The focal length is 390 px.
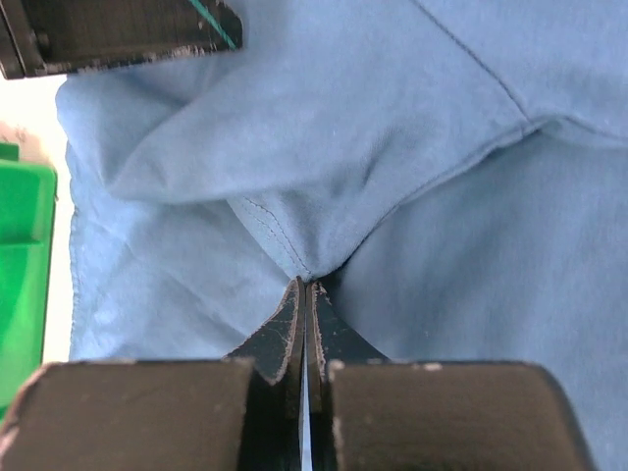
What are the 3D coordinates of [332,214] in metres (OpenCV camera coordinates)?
(0.007, -0.008, 0.144)

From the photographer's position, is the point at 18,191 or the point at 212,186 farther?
the point at 18,191

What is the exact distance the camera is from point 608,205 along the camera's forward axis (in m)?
0.10

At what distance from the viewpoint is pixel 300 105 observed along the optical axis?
0.469 ft

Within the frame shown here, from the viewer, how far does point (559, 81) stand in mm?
100

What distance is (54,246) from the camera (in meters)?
0.26

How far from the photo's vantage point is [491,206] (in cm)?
11.8

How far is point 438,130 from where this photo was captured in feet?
0.39

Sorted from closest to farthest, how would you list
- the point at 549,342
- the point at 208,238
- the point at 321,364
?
the point at 321,364
the point at 549,342
the point at 208,238

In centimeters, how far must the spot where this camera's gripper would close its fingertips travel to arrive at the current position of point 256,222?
3.7

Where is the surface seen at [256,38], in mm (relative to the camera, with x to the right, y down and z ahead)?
(-22, -80, 154)

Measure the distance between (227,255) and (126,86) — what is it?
9.5 centimetres

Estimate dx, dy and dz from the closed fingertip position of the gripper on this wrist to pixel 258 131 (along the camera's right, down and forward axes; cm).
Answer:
(-1.9, -6.1, 0.1)

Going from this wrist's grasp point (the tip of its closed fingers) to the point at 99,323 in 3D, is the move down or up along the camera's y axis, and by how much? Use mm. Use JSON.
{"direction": "down", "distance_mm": 31}

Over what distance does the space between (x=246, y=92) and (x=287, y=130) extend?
2.7 cm

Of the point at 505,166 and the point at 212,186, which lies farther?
the point at 212,186

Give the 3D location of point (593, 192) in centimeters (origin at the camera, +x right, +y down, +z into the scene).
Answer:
(7.7, -1.2, 10.4)

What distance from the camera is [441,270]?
12.7 cm

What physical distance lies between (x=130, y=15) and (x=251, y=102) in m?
0.05

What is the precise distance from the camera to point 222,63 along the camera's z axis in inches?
6.47

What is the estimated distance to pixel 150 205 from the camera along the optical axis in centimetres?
20.1

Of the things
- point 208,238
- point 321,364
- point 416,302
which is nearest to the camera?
point 321,364

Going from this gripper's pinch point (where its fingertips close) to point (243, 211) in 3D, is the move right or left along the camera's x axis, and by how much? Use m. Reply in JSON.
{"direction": "left", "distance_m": 0.028}

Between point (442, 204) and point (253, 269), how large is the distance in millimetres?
86

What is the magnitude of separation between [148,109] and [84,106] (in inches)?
1.29

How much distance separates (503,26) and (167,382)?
0.396 ft
